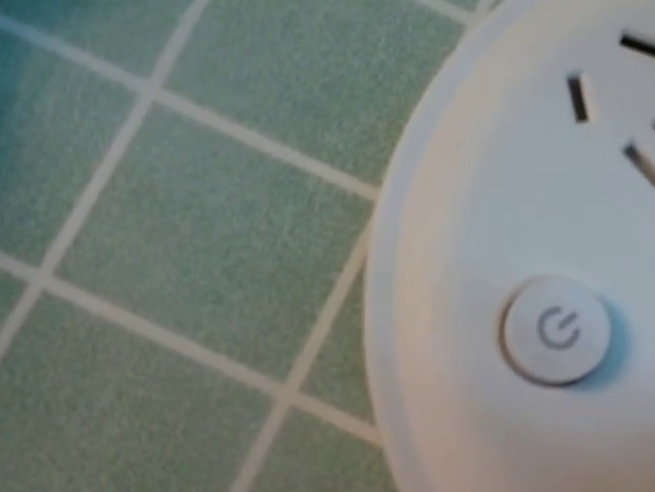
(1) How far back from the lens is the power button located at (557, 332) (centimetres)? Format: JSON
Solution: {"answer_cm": 12.4}
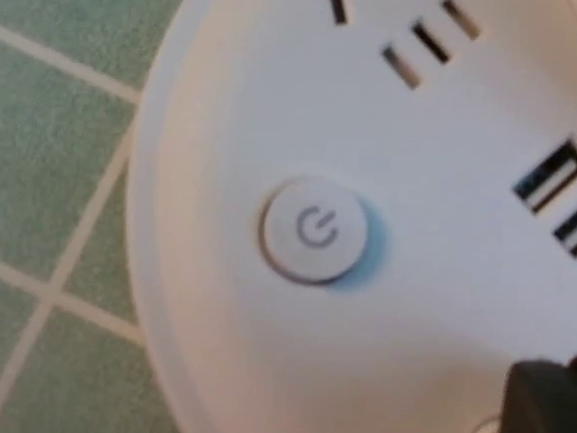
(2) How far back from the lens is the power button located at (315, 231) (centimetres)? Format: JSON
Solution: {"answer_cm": 13.0}
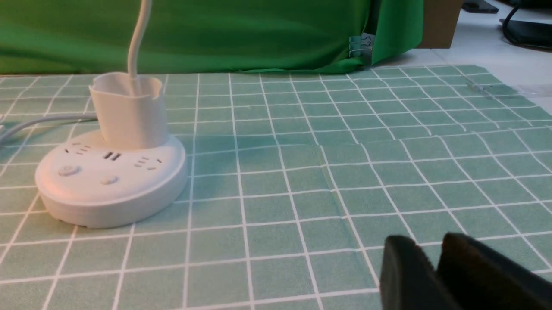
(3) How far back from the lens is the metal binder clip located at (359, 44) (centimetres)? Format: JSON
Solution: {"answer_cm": 62.3}
